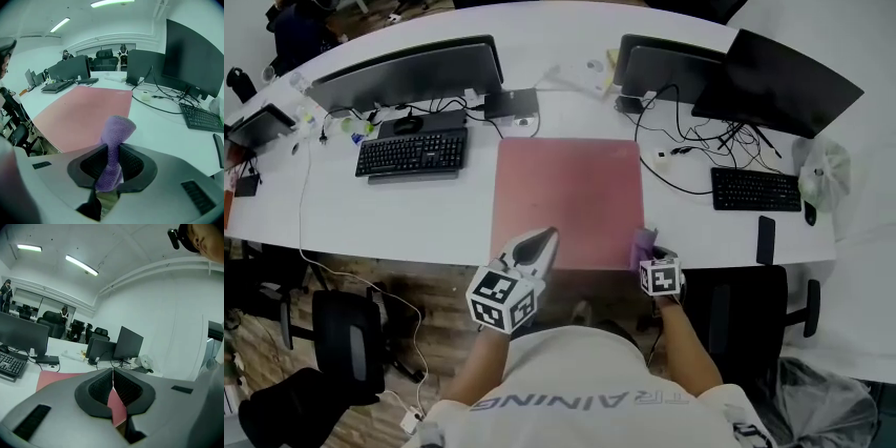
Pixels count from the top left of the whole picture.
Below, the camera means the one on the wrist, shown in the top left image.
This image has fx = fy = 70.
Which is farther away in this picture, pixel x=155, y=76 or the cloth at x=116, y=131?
pixel x=155, y=76
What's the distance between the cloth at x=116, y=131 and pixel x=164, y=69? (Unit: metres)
0.438m
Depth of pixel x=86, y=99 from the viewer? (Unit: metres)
0.325m
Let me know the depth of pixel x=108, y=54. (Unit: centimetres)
94.7cm
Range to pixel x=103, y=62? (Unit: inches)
41.8in
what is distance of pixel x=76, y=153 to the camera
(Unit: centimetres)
6.8cm
